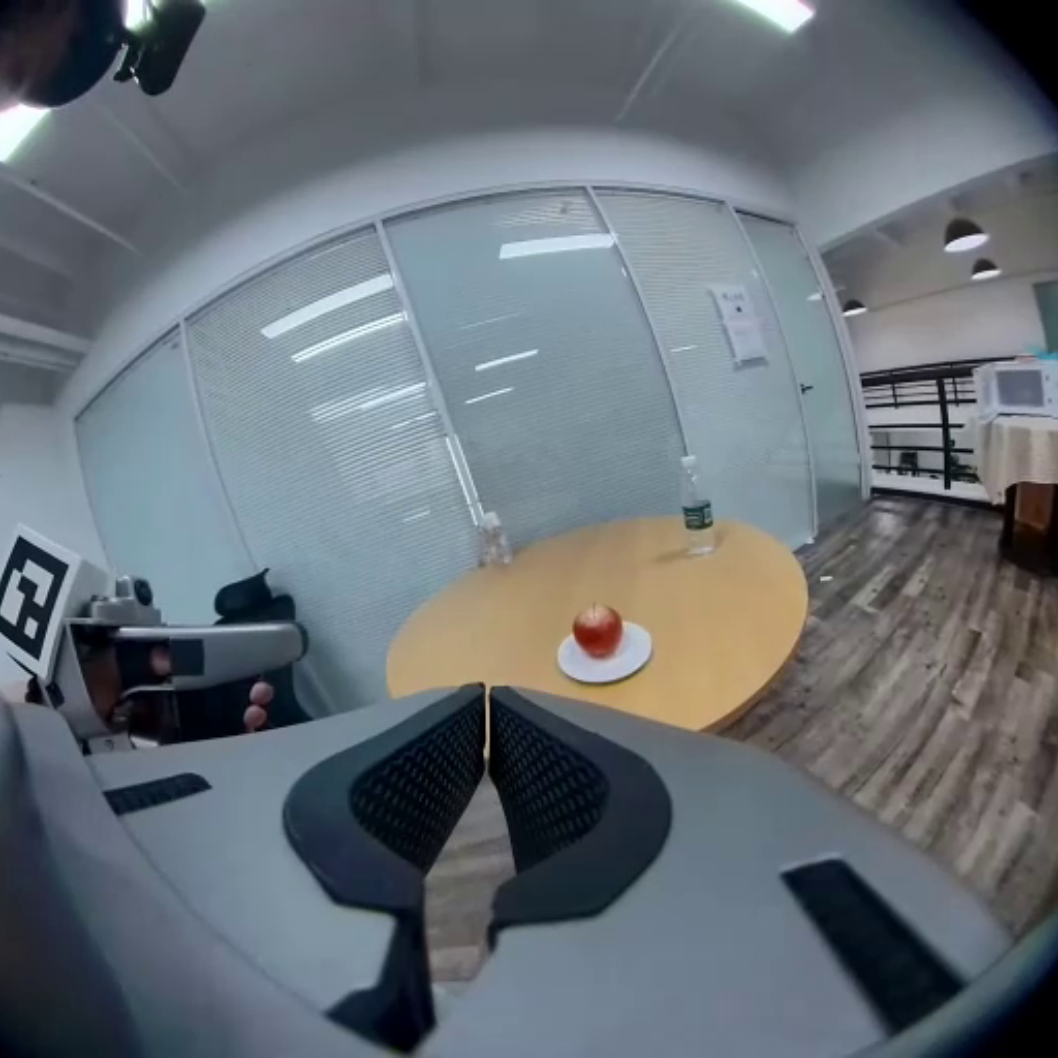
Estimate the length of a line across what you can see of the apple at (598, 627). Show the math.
Actual span ≈ 8.2 cm
Opposite edges: (598, 604), (598, 658)
Span in pixels = 658 − 604 = 54 px
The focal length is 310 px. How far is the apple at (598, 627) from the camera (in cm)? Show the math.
Depth = focal length × actual span / span in pixels = 310 × 8.2 / 54 = 47.1 cm
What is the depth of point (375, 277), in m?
1.11
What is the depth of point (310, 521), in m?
1.24
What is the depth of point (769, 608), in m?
0.39
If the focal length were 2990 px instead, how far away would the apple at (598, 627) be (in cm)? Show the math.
Depth = focal length × actual span / span in pixels = 2990 × 8.2 / 54 = 454.0 cm
